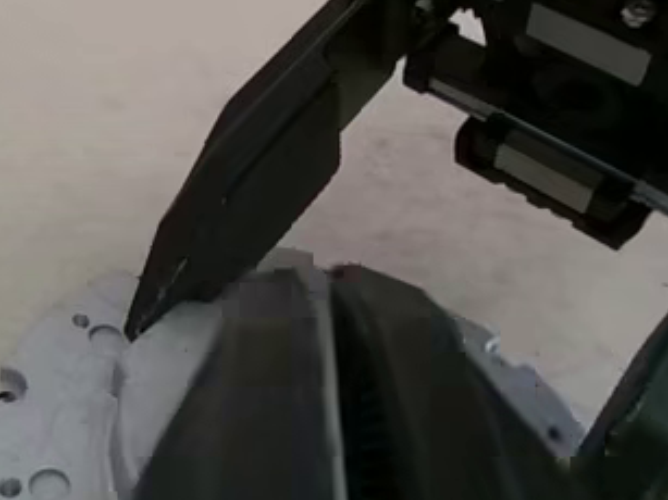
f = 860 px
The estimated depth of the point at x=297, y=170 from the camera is 14.7cm.
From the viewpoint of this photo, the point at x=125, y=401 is 12.5cm away.
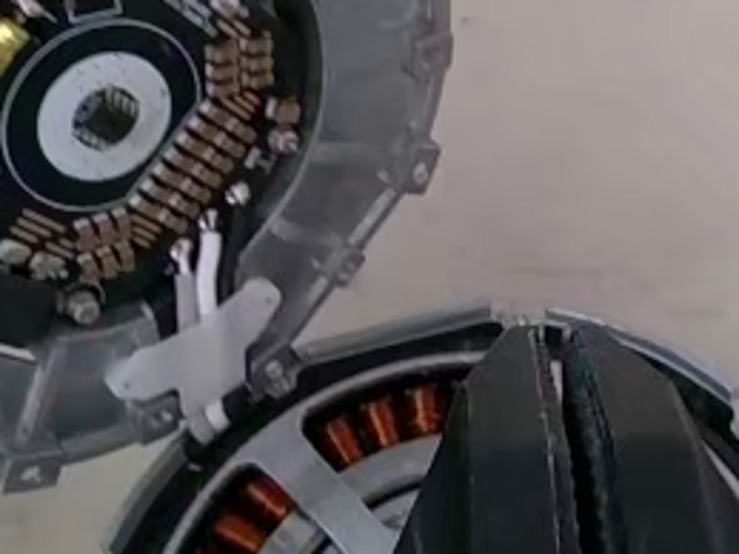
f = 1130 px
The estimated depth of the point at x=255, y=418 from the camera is 15.4cm.
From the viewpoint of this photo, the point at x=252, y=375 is 15.2cm away.
